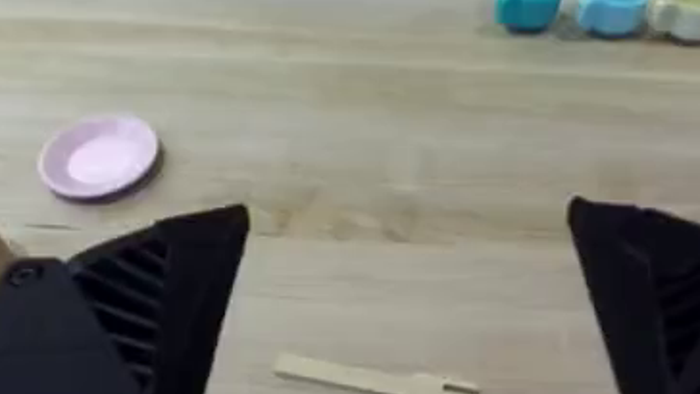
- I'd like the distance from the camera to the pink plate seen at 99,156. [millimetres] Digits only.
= 508
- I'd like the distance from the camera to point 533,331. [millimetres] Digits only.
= 413
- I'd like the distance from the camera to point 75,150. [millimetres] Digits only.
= 513
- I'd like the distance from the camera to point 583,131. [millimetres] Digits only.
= 523
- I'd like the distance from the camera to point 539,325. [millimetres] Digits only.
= 415
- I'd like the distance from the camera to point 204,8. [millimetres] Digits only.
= 638
